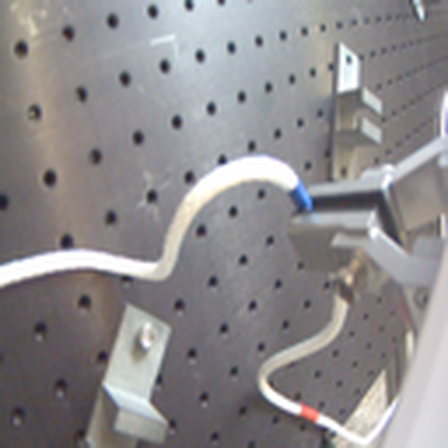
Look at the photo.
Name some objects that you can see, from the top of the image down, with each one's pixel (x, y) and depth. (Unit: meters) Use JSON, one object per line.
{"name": "metal bracket", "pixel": [351, 131], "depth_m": 0.272}
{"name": "metal bracket", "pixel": [124, 414], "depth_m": 0.157}

